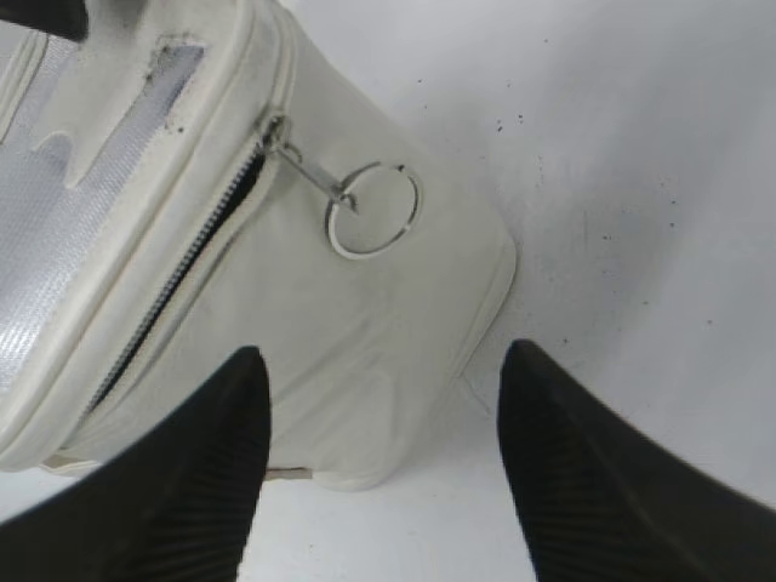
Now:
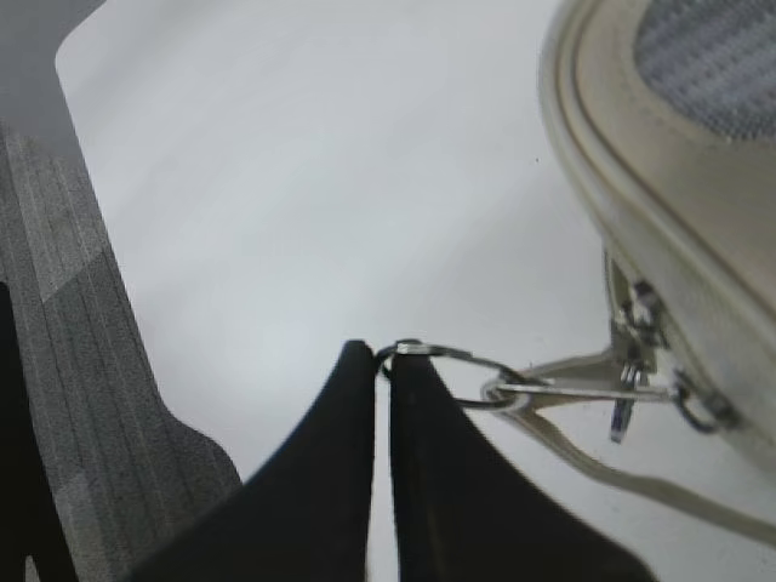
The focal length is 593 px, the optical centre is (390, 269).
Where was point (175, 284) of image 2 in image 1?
out of view
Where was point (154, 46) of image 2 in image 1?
out of view
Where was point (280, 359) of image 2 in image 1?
out of view
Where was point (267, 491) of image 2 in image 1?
on the gripper
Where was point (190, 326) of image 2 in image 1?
out of view
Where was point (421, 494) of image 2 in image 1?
on the gripper
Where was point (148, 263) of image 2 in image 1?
out of view
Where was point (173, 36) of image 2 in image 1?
out of view
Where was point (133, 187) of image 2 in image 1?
out of view
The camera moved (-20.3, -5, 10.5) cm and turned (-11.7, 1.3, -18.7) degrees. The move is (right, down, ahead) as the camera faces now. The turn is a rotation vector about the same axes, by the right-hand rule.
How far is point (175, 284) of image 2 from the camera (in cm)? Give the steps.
Same point in image 1: out of view, so can't triangulate
Estimated depth ≈ 27.4 cm
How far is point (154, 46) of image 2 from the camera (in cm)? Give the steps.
Same point in image 1: out of view, so can't triangulate
Estimated depth ≈ 34.6 cm
